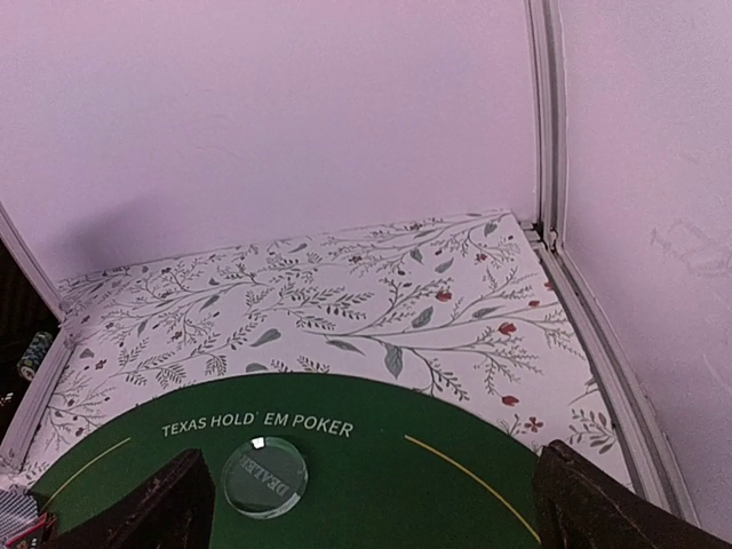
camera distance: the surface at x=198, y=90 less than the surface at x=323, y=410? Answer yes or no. No
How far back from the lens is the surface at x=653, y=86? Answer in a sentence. In camera coordinates, the surface at x=653, y=86 has a depth of 20.1 cm.
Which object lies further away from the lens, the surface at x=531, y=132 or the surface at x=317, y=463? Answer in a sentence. Looking at the surface at x=531, y=132 and the surface at x=317, y=463, the one further back is the surface at x=531, y=132.
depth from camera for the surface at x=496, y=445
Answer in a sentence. Looking through the camera, the surface at x=496, y=445 is about 22.3 cm away.
